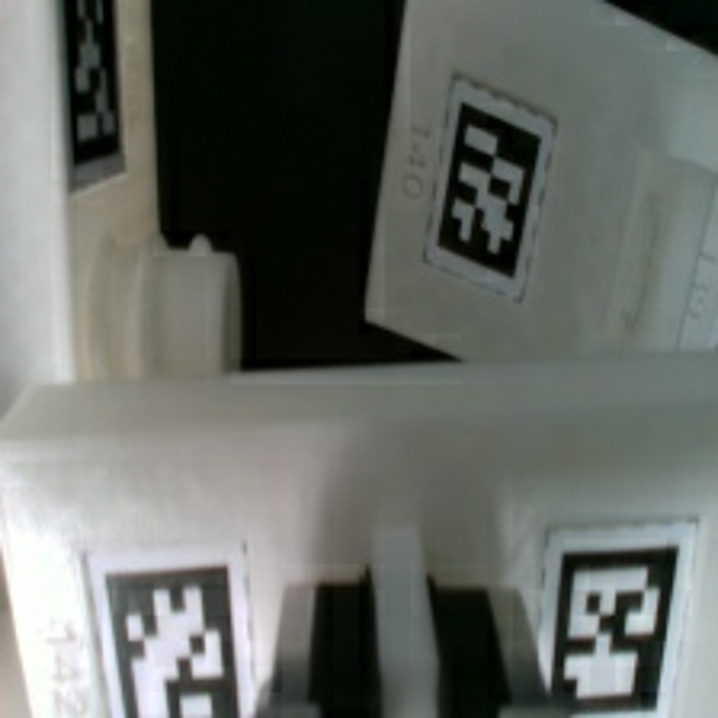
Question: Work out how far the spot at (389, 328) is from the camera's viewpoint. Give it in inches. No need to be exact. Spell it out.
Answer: five inches

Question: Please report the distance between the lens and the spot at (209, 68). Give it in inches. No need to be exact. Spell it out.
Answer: five inches

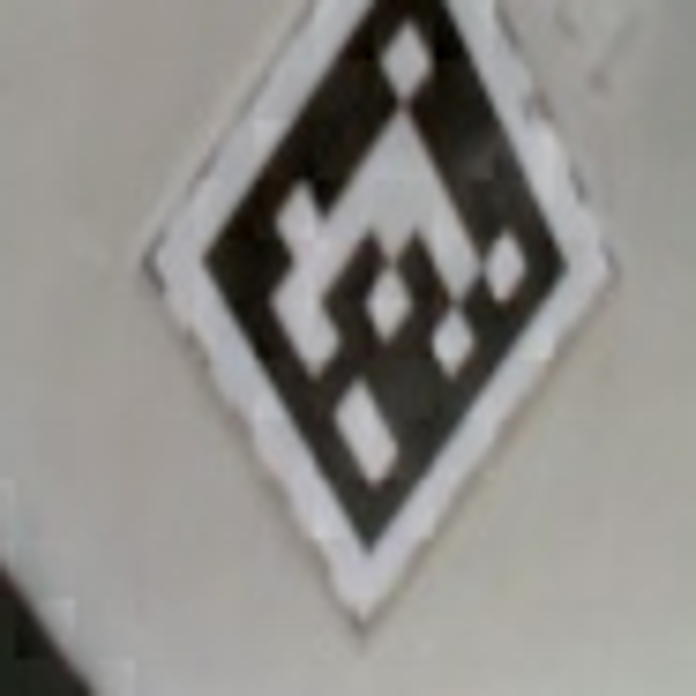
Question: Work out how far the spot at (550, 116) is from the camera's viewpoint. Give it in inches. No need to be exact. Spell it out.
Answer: three inches

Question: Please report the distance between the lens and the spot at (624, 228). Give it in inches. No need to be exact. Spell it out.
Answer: three inches

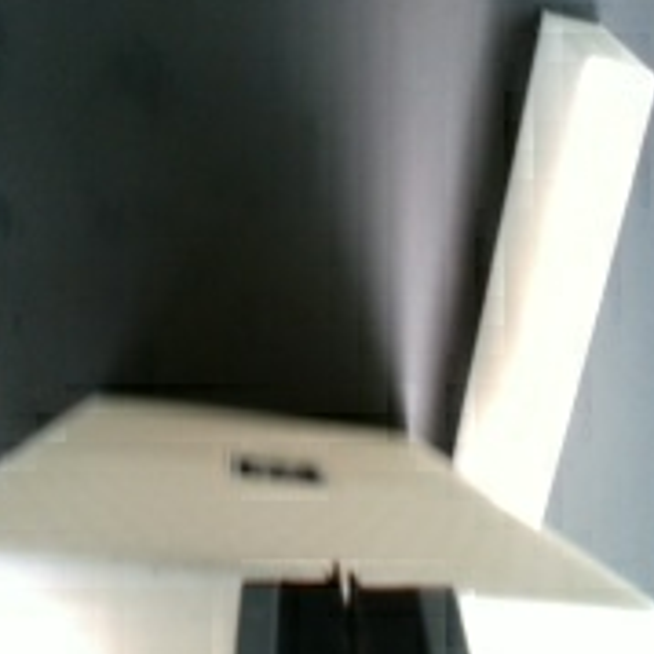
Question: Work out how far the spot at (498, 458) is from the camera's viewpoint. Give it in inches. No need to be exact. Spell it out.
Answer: eight inches

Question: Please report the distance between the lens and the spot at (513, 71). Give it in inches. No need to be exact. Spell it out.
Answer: seven inches

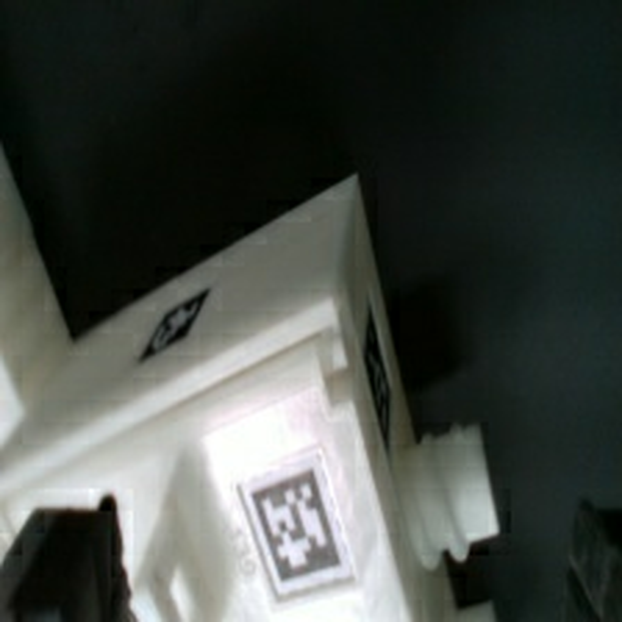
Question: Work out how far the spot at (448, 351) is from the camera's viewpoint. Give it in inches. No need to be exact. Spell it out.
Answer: six inches

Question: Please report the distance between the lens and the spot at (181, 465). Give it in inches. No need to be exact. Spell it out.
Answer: five inches

